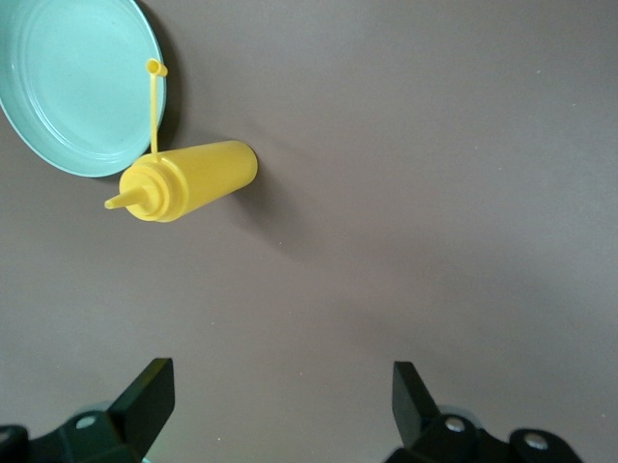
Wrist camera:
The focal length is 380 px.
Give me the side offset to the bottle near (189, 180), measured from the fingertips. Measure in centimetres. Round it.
I'd say 7 centimetres to the left.
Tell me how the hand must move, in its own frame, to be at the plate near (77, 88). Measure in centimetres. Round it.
You'd move 23 centimetres to the left, 19 centimetres up and 25 centimetres forward.
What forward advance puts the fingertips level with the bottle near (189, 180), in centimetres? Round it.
Close to 10 centimetres.
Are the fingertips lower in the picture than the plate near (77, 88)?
Yes.
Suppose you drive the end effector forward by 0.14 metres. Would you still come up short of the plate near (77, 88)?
yes
